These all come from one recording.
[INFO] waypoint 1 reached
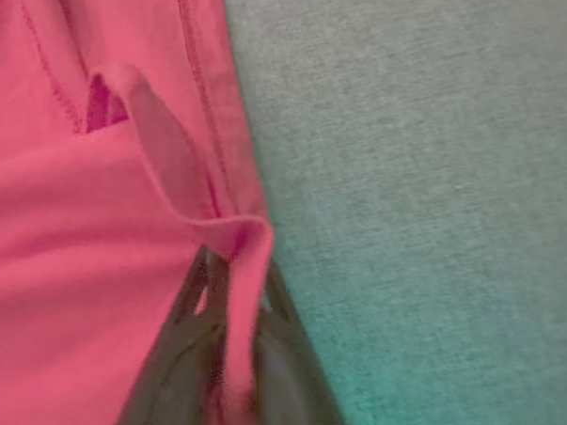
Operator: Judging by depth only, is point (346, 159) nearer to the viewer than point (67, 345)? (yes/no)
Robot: No.
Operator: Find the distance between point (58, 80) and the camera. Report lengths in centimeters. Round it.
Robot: The depth is 15 cm.
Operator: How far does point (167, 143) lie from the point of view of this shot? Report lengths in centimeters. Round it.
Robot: It's roughly 11 cm from the lens.
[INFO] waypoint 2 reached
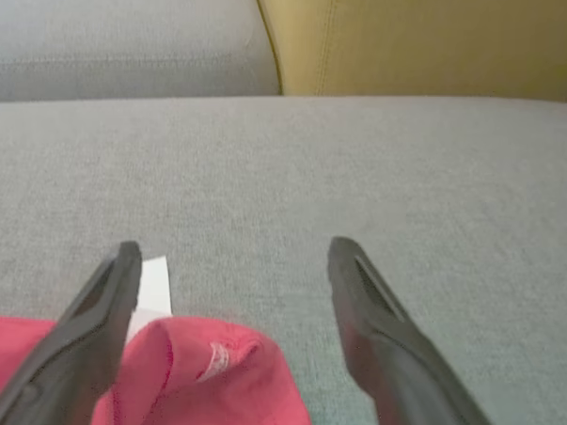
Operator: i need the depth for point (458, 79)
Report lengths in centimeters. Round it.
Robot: Roughly 49 cm from the viewpoint.
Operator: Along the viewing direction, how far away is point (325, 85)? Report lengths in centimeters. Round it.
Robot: 50 cm or so.
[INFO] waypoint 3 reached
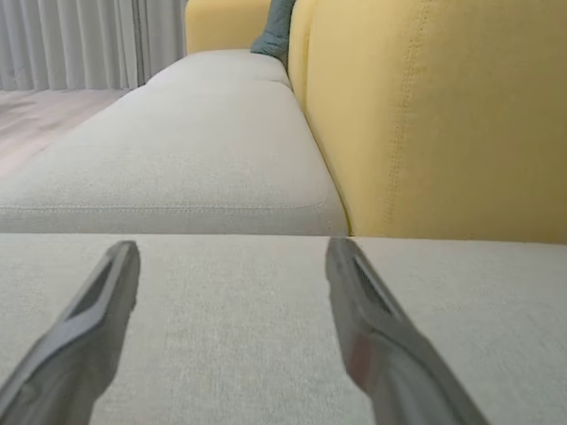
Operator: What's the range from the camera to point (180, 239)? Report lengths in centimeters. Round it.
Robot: Somewhere near 47 cm.
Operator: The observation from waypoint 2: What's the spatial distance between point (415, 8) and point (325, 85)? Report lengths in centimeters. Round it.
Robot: roughly 11 cm
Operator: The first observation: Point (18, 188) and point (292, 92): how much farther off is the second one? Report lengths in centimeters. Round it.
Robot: My estimate is 3 cm.
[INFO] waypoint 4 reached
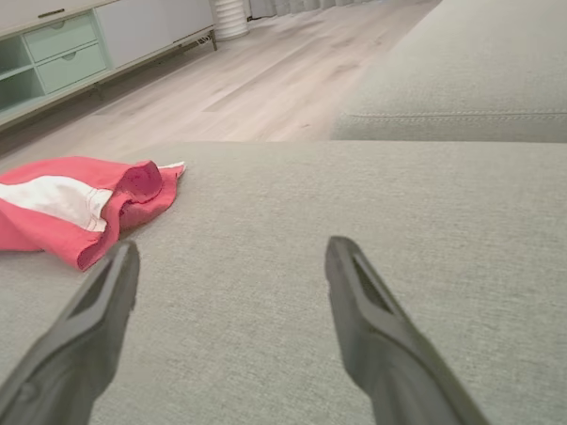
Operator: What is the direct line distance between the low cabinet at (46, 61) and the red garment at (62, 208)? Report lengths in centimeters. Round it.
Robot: About 213 cm.
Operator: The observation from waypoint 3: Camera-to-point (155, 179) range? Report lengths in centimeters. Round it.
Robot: The depth is 68 cm.
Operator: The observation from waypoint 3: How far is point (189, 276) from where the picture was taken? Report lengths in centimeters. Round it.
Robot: Depth: 38 cm.
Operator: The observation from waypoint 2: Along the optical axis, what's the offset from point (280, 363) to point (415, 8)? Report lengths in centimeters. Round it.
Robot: Point (415, 8) is farther by 26 cm.
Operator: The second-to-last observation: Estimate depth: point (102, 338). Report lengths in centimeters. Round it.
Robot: I'd estimate 8 cm.
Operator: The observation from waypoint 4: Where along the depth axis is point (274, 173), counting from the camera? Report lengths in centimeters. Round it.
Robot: It's 42 cm away.
